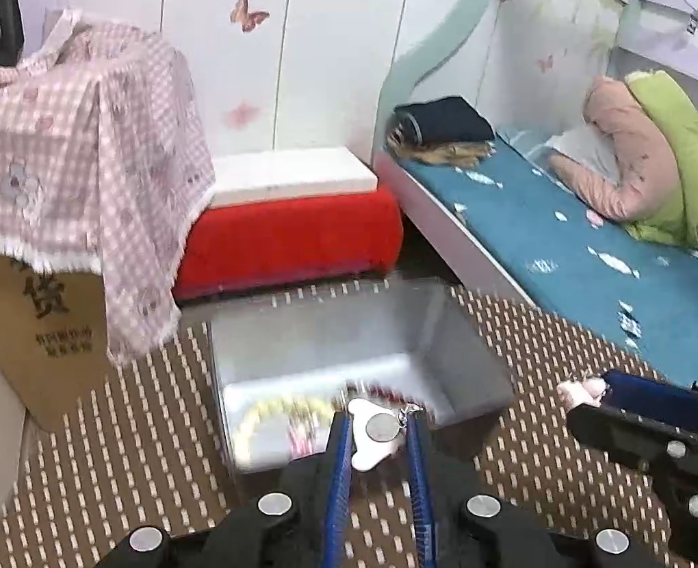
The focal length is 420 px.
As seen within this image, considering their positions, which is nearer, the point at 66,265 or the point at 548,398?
the point at 548,398

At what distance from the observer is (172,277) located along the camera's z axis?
34.77 inches

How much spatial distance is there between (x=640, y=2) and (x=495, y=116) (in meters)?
1.079

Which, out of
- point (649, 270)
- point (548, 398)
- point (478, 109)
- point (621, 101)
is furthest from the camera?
point (478, 109)

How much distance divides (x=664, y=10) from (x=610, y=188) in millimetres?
1138

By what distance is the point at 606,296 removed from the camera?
2.923 ft

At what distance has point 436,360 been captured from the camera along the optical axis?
278 millimetres

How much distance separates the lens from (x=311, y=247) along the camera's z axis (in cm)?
134.3

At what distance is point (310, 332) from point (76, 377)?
880 millimetres

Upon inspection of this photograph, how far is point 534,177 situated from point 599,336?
4.138 feet

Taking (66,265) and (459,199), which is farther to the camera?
(459,199)

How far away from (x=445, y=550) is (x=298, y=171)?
1.331 m

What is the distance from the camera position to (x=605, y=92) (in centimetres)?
123.5

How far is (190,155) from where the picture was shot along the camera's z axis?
3.651 ft

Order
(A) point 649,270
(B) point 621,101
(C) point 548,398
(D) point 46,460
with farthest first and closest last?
(B) point 621,101 > (A) point 649,270 > (C) point 548,398 > (D) point 46,460

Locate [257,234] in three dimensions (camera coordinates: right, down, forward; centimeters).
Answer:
(-27.3, -14.9, 124.4)

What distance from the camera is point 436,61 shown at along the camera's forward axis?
1.406 meters

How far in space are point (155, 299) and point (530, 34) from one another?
5.565ft

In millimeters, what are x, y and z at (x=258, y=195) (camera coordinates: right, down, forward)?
(-269, -263, 1220)

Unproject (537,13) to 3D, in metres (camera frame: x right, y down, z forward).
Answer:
(0.747, -1.152, 1.376)

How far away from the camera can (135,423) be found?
23.5 centimetres

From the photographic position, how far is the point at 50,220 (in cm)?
55.7

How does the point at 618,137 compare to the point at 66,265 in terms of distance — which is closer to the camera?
the point at 66,265
